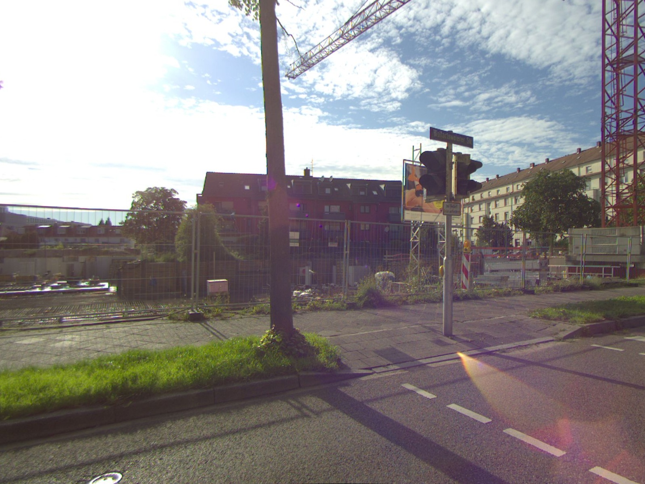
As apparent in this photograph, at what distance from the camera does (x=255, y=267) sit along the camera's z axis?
43.9 metres

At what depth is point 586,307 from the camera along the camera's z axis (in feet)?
28.5

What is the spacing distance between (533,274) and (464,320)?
1272cm

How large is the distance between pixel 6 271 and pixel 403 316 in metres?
64.2

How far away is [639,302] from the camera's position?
959 cm

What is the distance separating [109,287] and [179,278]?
998 cm

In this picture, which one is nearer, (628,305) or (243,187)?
(628,305)

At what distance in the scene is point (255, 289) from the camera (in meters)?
38.9

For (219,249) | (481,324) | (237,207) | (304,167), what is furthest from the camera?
(304,167)

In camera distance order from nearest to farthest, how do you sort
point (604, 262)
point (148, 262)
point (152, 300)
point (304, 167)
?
point (604, 262)
point (152, 300)
point (148, 262)
point (304, 167)

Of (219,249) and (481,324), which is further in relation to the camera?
(219,249)

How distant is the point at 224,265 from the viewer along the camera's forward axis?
42794mm

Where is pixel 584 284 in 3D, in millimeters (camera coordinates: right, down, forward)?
(9673, 1513, 14108)

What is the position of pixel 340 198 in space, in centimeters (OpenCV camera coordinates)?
(305, -691, 6525)

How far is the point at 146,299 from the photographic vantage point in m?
32.3

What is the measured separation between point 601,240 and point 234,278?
33335 mm

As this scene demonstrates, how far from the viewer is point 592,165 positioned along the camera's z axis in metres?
64.3

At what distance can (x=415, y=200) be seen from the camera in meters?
13.9

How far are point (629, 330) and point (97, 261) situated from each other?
6144 centimetres

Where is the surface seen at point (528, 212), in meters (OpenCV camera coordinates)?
(23.88, -3.29, 44.76)

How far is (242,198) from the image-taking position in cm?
6124

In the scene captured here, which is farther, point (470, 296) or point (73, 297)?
point (73, 297)

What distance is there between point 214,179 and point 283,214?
60583mm
